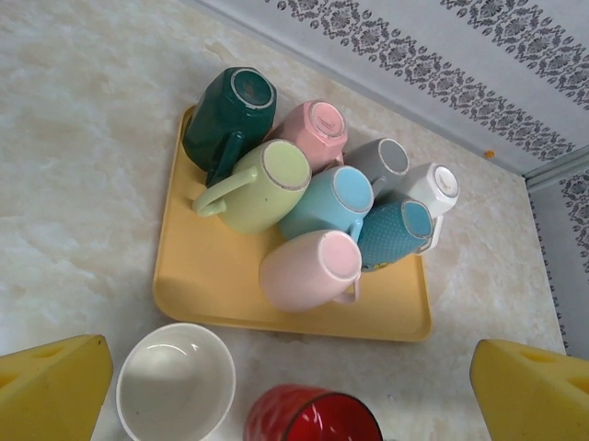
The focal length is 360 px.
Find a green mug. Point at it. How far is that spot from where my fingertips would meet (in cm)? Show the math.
Where the fingertips would meet: at (291, 355), depth ≈ 9.4 cm
Green mug: at (232, 119), depth ≈ 35.7 cm
Ahead = object depth - fingertip depth = 35.7 - 9.4 = 26.3 cm
Right of the fingertips ≈ -5.6 cm
Down from the fingertips ≈ -13.7 cm
Distance = √(ahead² + right² + down²) = √(26.3² + (-5.6)² + (-13.7)²) = 30.2 cm
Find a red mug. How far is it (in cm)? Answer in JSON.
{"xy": [293, 412], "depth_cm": 26.0}
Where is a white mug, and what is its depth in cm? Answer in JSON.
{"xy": [430, 184], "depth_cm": 45.8}
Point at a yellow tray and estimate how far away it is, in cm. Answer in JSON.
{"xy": [205, 277], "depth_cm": 38.5}
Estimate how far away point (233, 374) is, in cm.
28.1
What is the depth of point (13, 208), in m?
0.325
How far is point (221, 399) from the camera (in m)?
0.284
